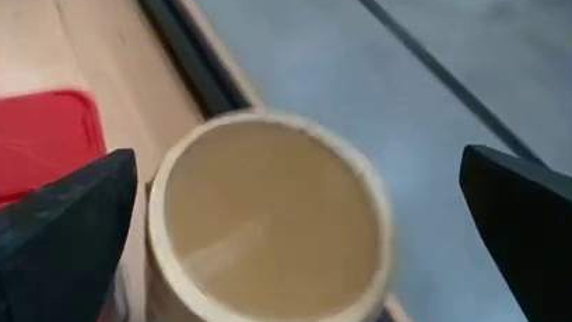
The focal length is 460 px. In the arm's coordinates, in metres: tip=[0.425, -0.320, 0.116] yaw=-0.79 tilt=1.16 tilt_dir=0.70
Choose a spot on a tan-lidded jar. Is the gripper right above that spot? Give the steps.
Tan-lidded jar: at (272, 237)
Spot straight below the gripper: (291, 186)
Gap right in the image ~ -0.004 m
Gap up in the image ~ -0.011 m
Image right, in the arm's axes = (cos(yaw), sin(yaw)) = (cos(-0.79), sin(-0.79)) = (0.704, -0.710)
Image up, in the arm's axes = (-sin(yaw), cos(yaw)) = (0.710, 0.704)
Move = gap right * image right + gap up * image up = -0.004 * (0.704, -0.710) + (-0.011) * (0.710, 0.704) = (-0.011, -0.005) m
New position = tip + move = (0.425, -0.320) + (-0.011, -0.005) = (0.414, -0.325) m
Distance to move = sqrt((-0.011)**2 + (-0.005)**2) = 0.012 m
Lined up (within 0.02 m)? 0.012 < 0.02, so yes
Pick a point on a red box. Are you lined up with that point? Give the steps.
Red box: at (14, 140)
Spot straight below the gripper: (291, 186)
Gap right in the image ~ -0.077 m
Gap up in the image ~ 0.023 m
Image right, in the arm's axes = (cos(yaw), sin(yaw)) = (cos(-0.79), sin(-0.79)) = (0.704, -0.710)
Image up, in the arm's axes = (-sin(yaw), cos(yaw)) = (0.710, 0.704)
Move = gap right * image right + gap up * image up = -0.077 * (0.704, -0.710) + 0.023 * (0.710, 0.704) = (-0.038, 0.071) m
New position = tip + move = (0.425, -0.320) + (-0.038, 0.071) = (0.387, -0.249) m
Distance to move = sqrt((-0.038)**2 + 0.071**2) = 0.081 m
Lined up (within 0.02 m)? 0.081 >= 0.02, so no
